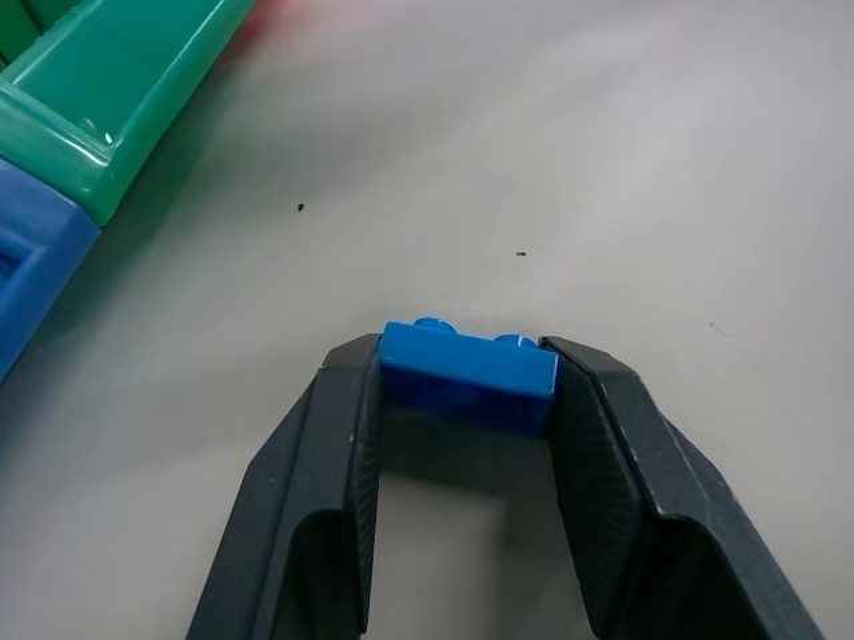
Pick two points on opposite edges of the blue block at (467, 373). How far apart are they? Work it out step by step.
Physical span ≈ 3.2 cm
Edge pixels: (379, 354), (554, 392)
Apparent span = sqrt((554 - 379)^2 + (392 - 354)^2) = 179 px
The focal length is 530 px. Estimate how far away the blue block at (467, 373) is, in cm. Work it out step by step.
Distance from the camera = focal length * physical span / apparent span = 530 * 3.2 / 179 = 9.5 cm
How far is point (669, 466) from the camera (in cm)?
6.4
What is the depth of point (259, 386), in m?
0.11
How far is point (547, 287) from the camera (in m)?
0.11
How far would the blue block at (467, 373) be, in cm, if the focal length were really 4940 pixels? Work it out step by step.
Distance from the camera = focal length * physical span / apparent span = 4940 * 3.2 / 179 = 88.3 cm
